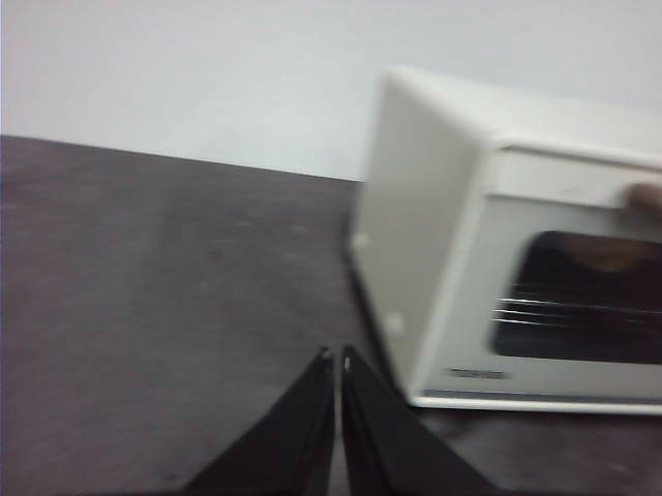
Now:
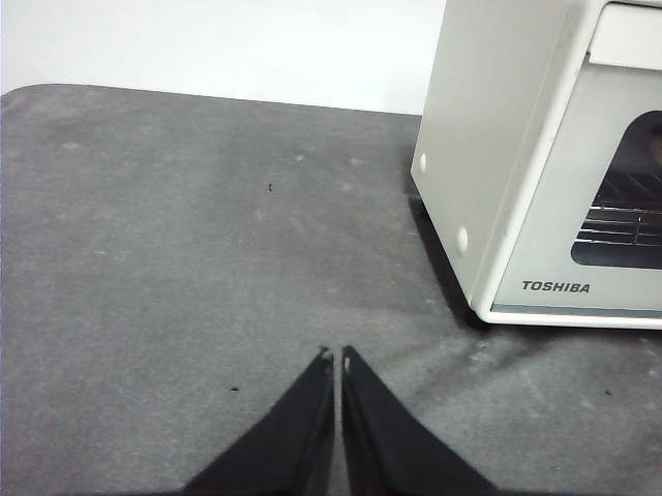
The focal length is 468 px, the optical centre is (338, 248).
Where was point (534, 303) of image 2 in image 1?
[460, 389]
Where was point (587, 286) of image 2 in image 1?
[505, 374]
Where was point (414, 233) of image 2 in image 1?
[353, 305]
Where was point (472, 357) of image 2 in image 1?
hidden
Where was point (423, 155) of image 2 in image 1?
[363, 234]
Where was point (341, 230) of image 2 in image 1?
[283, 303]
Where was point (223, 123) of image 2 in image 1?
[168, 184]
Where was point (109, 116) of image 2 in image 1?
[48, 172]
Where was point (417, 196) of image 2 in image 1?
[357, 268]
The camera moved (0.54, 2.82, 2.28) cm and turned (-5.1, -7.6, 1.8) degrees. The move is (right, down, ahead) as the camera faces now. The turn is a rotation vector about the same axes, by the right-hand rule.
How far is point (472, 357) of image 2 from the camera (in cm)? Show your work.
In image 1: hidden, so can't triangulate
Depth: about 29.6 cm
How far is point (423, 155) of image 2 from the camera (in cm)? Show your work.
In image 1: (363, 234)
Lens distortion: small
Without the rotation = (363, 234) rotated by (5.1, 7.6, -1.8) degrees = (425, 190)
Disparity in y = 190 - 155 = 35 px
Pixels from centre = 190 - 248 = -58 px
Depth = (focal length * move down - pixels from centre * move ahead) / disparity = (468 * 2.82 - (-58) * 2.28) / 35 = (1319.76 - (-132.24)) / 35 = 1452 / 35 = 41.5 cm
